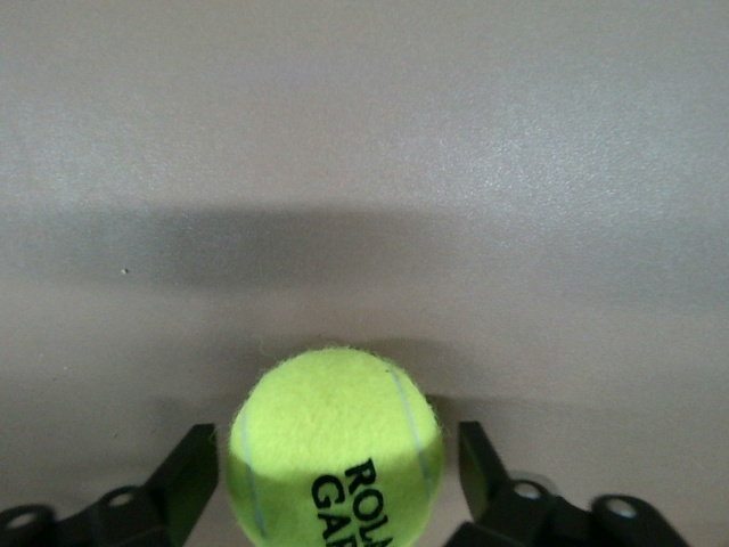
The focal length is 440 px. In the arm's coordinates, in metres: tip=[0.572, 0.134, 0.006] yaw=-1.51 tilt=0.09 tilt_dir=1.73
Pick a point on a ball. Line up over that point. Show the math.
Ball: pixel (337, 450)
Where the gripper would land: (337, 435)
Offset right in the picture: about 0.006 m
Offset up in the picture: about 0.018 m, ignoring height (the point only appears below the landing spot because of the viewpoint)
Picture right, in the arm's axes = (cos(yaw), sin(yaw)) = (cos(-1.51), sin(-1.51)) = (0.061, -0.998)
Picture up, in the arm's axes = (-sin(yaw), cos(yaw)) = (0.998, 0.061)
Move = offset right * picture right + offset up * picture up = 0.006 * (0.061, -0.998) + 0.018 * (0.998, 0.061) = (0.018, -0.005) m
Goal = tip + move = (0.572, 0.134) + (0.018, -0.005) = (0.590, 0.129) m
Length of the move = sqrt(0.018^2 + (-0.005)^2) = 0.019 m
Already lined up (within 0.02 m)? 0.019 < 0.02, so yes
